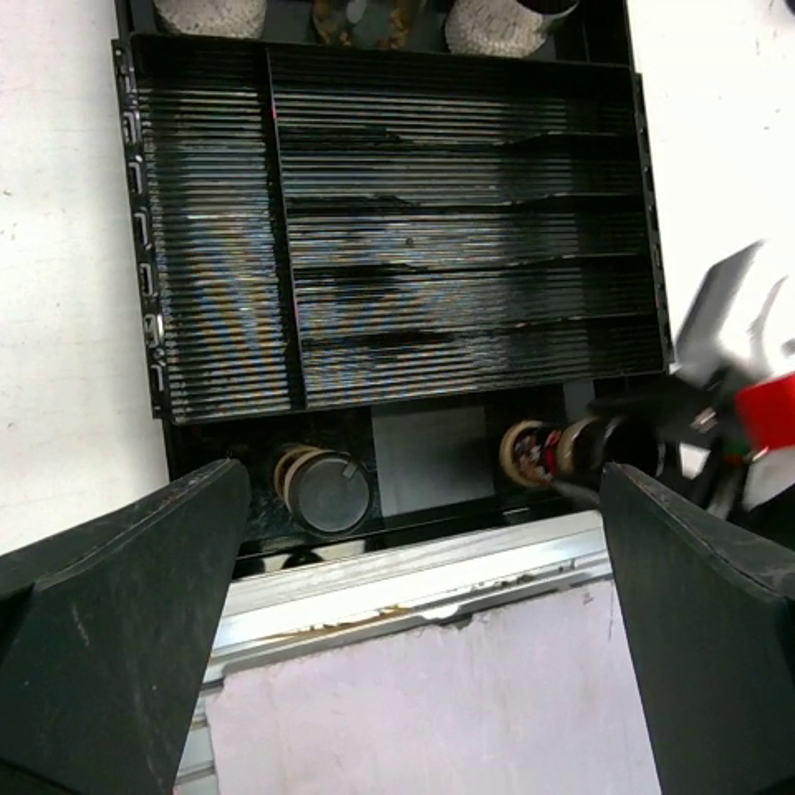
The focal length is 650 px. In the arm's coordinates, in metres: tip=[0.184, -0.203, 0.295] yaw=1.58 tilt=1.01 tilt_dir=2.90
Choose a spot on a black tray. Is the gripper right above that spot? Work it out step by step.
Black tray: at (457, 267)
Where the gripper would land: (299, 464)
Gap right in the picture ≈ 0.116 m
Gap up in the picture ≈ 0.131 m
Picture right, in the arm's axes = (cos(yaw), sin(yaw)) = (cos(1.58), sin(1.58)) = (-0.009, 1.000)
Picture up, in the arm's axes = (-sin(yaw), cos(yaw)) = (-1.000, -0.009)
Move = gap right × picture right + gap up × picture up = 0.116 × (-0.009, 1.000) + 0.131 × (-1.000, -0.009) = (-0.132, 0.115) m
Goal = tip + move = (0.184, -0.203) + (-0.132, 0.115) = (0.052, -0.088) m
Distance to move = √((-0.132)² + 0.115²) = 0.175 m
Lined up (within 0.02 m)? 0.175 ≥ 0.02, so no
